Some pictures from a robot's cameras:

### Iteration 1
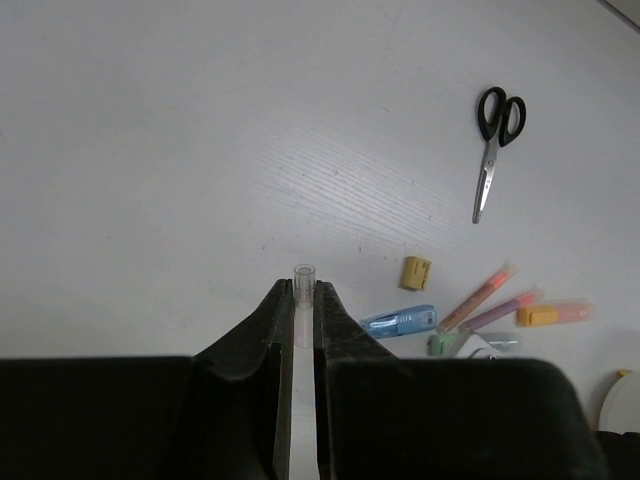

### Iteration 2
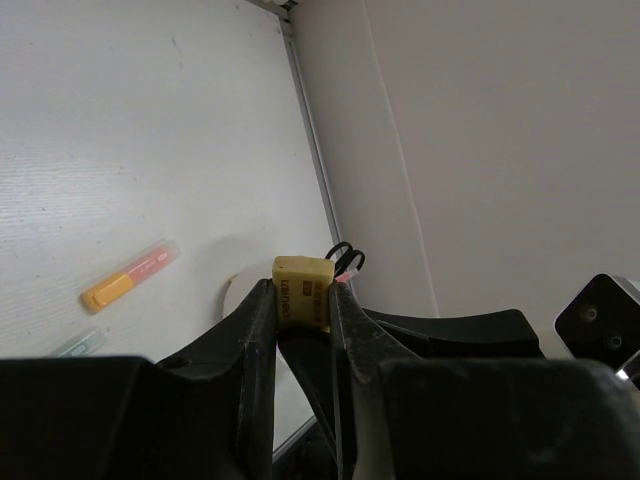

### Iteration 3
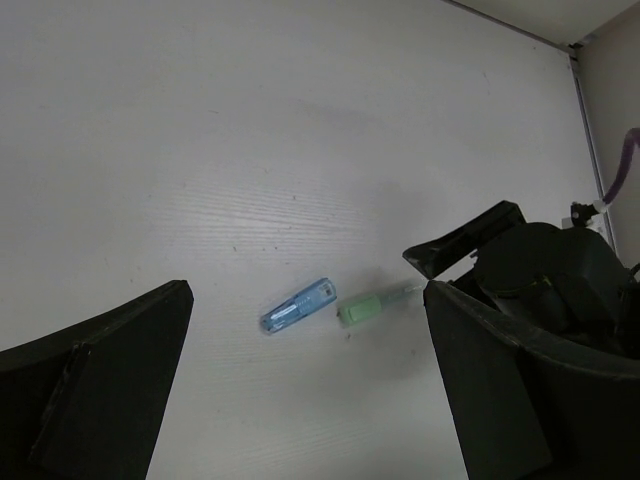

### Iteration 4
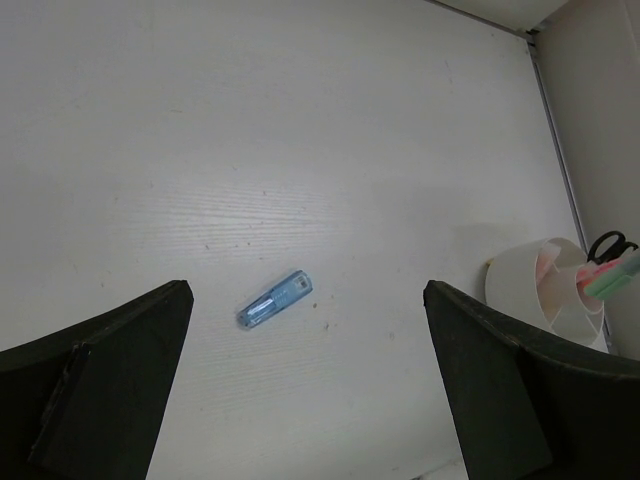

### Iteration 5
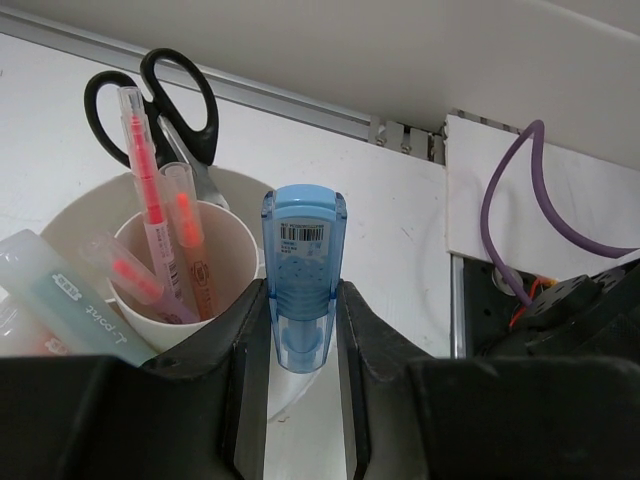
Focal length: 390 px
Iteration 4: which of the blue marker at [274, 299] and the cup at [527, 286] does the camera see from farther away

the cup

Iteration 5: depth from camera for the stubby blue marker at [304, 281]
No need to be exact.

about 5 inches

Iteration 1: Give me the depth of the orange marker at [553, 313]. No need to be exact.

about 18 inches

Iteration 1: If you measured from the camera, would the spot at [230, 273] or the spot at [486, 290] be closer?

the spot at [230, 273]

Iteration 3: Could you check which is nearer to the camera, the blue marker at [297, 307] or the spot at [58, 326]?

the spot at [58, 326]

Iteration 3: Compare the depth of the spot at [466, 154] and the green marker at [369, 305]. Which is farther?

the spot at [466, 154]

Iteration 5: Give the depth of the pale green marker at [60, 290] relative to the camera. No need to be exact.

about 6 inches

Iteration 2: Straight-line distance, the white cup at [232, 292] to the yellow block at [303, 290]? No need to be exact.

about 15 inches

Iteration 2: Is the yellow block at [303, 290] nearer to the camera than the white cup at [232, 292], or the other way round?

the yellow block

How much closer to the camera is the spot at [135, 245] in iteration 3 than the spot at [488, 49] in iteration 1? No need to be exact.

4 inches

